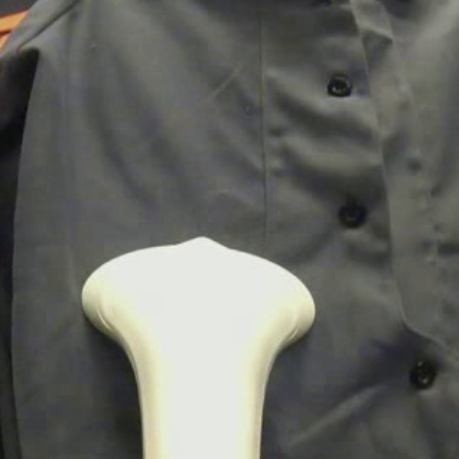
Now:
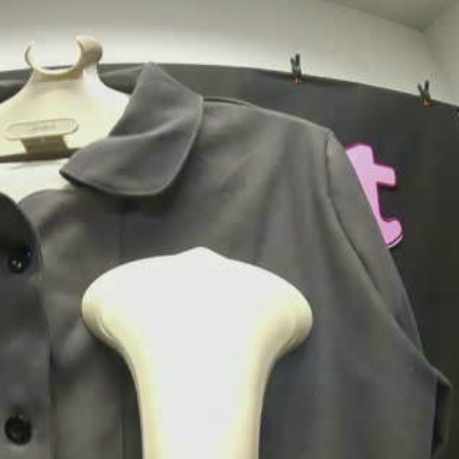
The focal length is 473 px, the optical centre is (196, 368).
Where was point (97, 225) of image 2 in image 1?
[372, 1]
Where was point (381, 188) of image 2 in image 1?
out of view
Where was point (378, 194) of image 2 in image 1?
out of view
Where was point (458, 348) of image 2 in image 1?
out of view
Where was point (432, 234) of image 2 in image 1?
out of view
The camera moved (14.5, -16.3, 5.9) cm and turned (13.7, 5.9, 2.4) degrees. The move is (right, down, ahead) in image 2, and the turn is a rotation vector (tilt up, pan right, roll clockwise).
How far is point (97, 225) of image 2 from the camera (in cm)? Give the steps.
Same point in image 1: (372, 1)
Lens distortion: too large to triangulate
Estimated depth ≈ 24.4 cm
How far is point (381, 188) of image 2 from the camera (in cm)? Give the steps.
Same point in image 1: out of view, so can't triangulate
Estimated depth ≈ 93.3 cm
